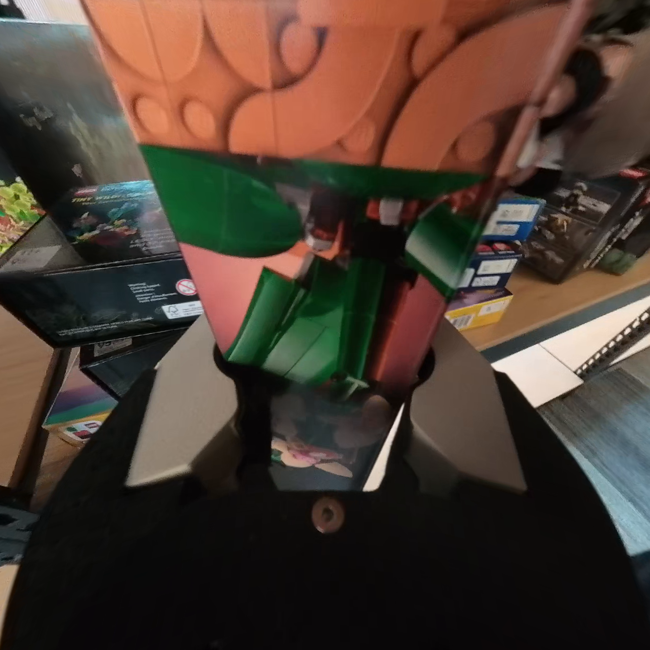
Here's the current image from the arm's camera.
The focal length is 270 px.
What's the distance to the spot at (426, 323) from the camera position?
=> 6.6 centimetres
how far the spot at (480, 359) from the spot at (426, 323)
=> 4.0 centimetres
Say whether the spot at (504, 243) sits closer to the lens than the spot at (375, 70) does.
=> no
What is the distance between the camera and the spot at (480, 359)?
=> 9.2 centimetres
